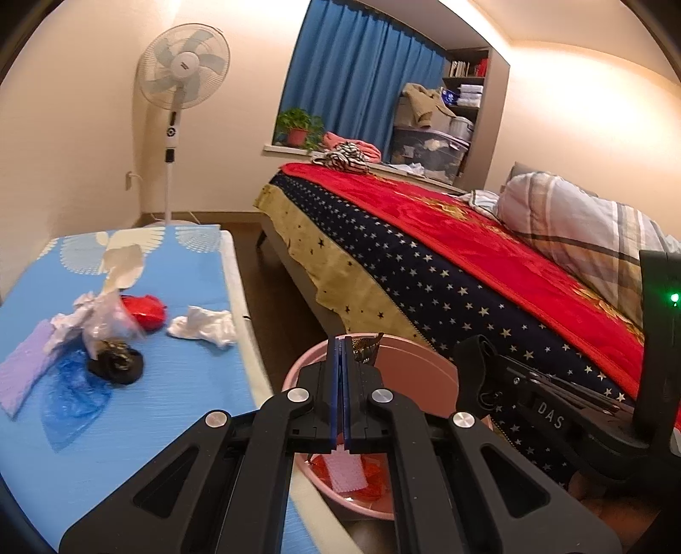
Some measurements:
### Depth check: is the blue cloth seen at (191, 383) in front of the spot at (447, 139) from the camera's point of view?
yes

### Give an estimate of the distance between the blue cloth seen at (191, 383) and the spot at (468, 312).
33.1 cm

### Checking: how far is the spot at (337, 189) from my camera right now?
64.6 cm

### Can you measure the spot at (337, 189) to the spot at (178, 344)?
52.7 cm

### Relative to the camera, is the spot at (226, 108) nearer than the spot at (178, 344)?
no

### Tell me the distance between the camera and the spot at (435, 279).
35.5 cm

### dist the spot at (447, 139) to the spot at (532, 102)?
126.3 cm

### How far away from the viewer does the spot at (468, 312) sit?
30.7 cm

